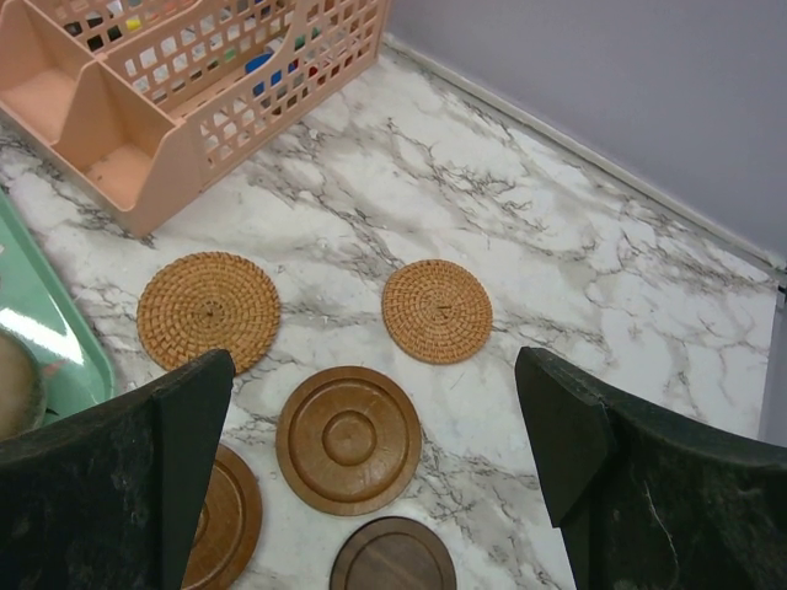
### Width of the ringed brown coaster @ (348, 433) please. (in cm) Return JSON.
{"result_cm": 10.8}

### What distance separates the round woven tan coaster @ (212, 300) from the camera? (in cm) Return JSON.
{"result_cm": 38.5}

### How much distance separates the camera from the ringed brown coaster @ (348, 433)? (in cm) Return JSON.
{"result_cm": 36.7}

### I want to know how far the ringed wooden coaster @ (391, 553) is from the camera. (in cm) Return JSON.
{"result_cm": 34.2}

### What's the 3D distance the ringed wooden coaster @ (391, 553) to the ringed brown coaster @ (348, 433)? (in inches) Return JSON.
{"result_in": 3.5}

